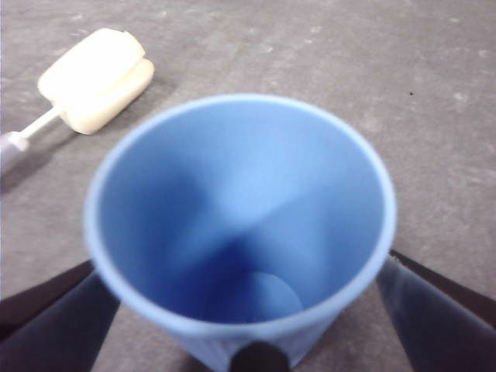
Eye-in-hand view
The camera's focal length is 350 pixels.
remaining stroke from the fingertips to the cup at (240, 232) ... 1.0 in
